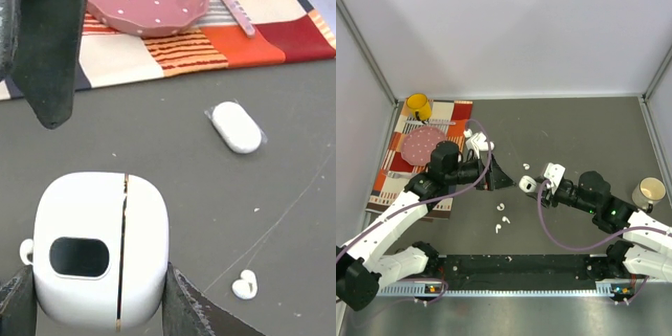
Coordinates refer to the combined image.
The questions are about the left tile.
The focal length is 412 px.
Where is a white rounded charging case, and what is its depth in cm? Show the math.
Pixel: (101, 246)
Edge pixels: (90, 327), (99, 172)
Size in pixels = sqrt((99 - 90)^2 + (327 - 172)^2) = 155 px
True size: about 5.1 cm
Distance = focal length * true size / size in pixels = 412 * 5.1 / 155 = 13.6 cm
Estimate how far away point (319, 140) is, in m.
0.498
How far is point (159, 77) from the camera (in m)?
0.490
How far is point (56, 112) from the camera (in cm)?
18.7
